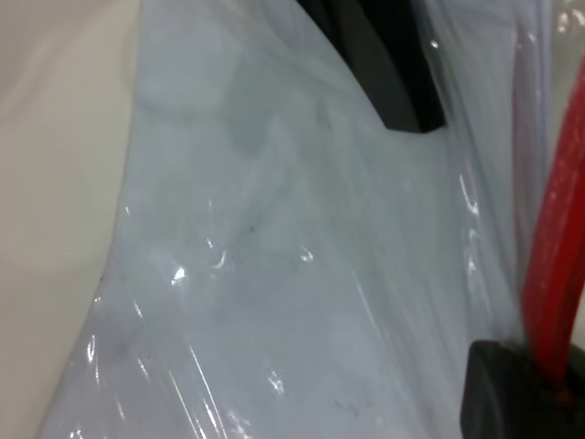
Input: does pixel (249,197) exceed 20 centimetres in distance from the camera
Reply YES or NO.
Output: YES.
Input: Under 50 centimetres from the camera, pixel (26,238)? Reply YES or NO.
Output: YES.
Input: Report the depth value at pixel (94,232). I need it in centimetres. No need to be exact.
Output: About 30 centimetres.
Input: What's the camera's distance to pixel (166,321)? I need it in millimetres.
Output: About 279 millimetres.
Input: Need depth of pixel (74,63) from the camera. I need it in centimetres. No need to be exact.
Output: About 32 centimetres.
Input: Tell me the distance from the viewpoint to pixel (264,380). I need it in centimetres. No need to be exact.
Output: About 26 centimetres.
